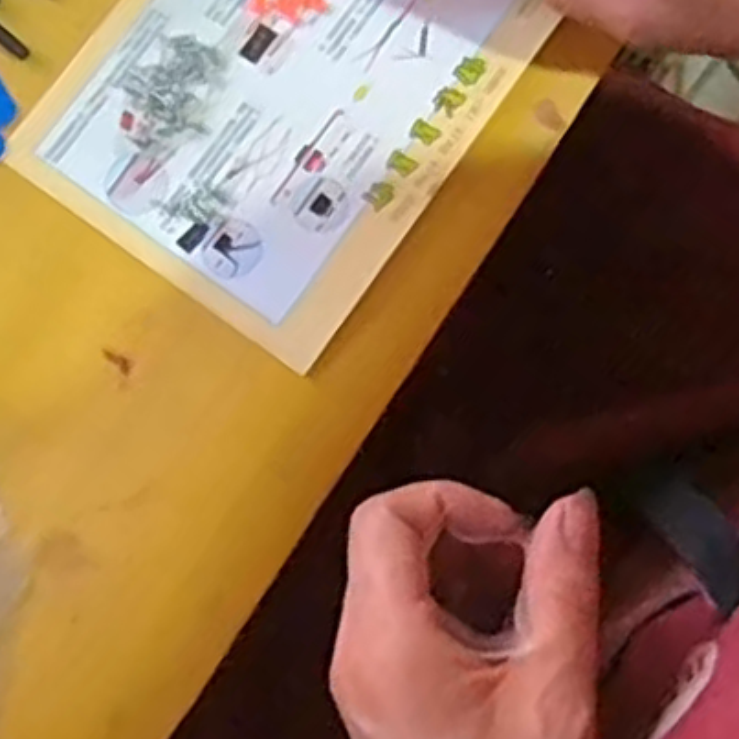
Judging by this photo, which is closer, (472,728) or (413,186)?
(472,728)

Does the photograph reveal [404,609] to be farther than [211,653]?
No

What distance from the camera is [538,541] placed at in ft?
1.131

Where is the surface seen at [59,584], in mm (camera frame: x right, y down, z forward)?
(-105, 72, 370)

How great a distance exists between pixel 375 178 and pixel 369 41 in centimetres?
5.4

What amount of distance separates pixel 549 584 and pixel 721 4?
0.180 m

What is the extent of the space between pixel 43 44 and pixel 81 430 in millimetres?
144

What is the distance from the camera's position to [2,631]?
0.367 m

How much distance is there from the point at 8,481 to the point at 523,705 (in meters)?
0.183

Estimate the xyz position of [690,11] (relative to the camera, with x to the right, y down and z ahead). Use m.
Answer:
(0.096, -0.107, 0.325)

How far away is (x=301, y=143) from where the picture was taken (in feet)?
1.269

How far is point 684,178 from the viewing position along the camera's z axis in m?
0.535

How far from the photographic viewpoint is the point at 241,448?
0.378 metres

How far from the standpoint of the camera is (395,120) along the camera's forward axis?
0.386 m

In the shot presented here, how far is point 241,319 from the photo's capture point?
0.379 m

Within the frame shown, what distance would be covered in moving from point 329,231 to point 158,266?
2.43 inches

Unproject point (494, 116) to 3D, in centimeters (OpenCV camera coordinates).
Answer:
(4.5, -9.1, 38.8)

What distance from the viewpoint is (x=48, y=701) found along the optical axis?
368 mm

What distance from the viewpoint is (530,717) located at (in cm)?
32.4

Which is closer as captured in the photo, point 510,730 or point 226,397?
point 510,730

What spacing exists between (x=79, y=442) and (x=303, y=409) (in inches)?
3.08
